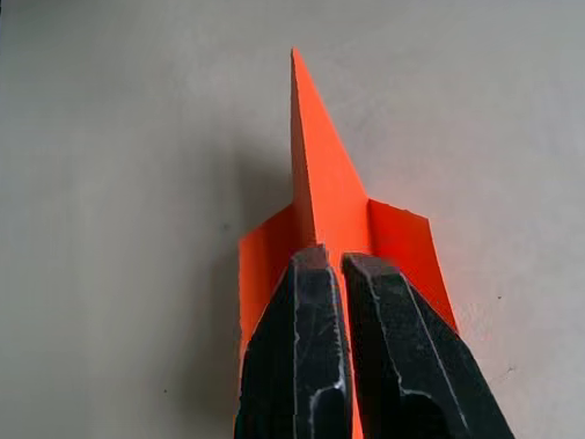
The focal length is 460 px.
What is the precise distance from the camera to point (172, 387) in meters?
0.167

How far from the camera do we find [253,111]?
0.220 m

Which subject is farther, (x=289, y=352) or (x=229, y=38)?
(x=229, y=38)

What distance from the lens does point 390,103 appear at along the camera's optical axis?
0.205 m

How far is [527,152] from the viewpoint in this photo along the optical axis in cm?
18.1

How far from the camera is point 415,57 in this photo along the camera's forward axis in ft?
0.706

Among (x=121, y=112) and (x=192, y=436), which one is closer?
(x=192, y=436)

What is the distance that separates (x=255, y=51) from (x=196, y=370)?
0.162 metres

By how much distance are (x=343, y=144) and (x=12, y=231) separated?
0.514 ft

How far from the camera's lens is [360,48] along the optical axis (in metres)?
0.226

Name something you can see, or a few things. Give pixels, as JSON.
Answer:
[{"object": "wedge", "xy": [324, 189]}]

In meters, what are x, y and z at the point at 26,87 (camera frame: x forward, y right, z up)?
(0.253, -0.149, 0.074)

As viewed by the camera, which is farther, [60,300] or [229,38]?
[229,38]

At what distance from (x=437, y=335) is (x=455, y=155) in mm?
134

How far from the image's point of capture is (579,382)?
0.140 m

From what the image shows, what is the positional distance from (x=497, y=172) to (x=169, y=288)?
5.53 inches

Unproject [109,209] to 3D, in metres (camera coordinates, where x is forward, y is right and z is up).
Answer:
(0.207, -0.083, 0.005)

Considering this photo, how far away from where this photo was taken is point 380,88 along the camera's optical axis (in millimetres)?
211
